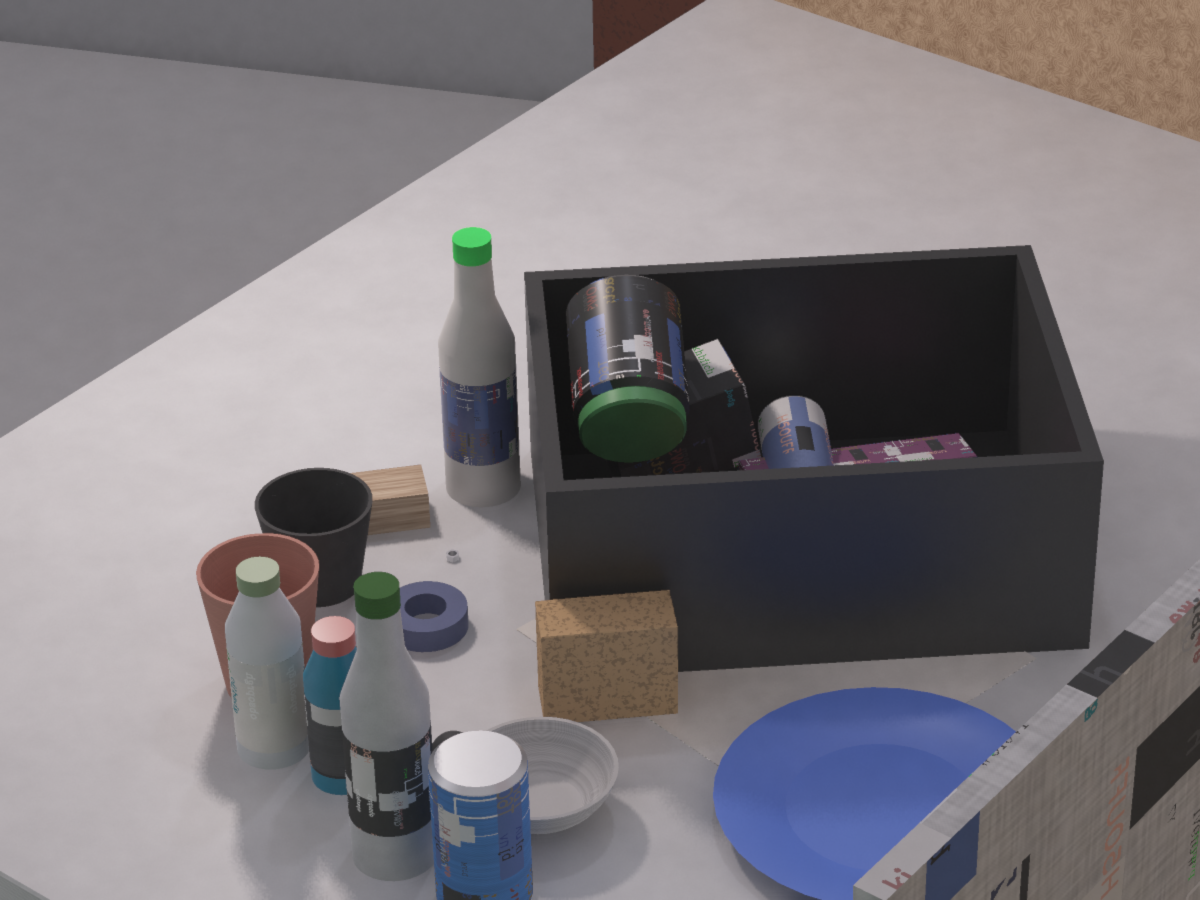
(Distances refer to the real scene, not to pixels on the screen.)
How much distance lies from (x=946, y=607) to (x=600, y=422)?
29.0 cm

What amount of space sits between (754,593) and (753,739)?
0.114 m

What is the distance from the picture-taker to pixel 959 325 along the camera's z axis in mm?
2705

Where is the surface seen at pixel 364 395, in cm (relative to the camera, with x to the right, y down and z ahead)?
(-19.6, -4.5, 283.2)

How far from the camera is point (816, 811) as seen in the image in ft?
7.805

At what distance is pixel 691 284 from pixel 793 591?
11.97 inches

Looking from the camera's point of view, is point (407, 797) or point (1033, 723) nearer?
point (1033, 723)

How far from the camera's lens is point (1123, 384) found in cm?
282.4

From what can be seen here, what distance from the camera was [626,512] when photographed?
7.980 feet

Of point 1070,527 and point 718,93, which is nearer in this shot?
point 1070,527

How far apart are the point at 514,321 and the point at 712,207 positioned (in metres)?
0.256

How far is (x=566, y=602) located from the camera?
245.7 cm

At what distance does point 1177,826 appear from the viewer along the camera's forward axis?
6.735ft

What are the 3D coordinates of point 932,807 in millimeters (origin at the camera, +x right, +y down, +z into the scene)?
(232, 250, 2380)

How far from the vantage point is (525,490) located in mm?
2715

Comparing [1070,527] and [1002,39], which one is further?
[1002,39]

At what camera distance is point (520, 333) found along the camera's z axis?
9.535 feet
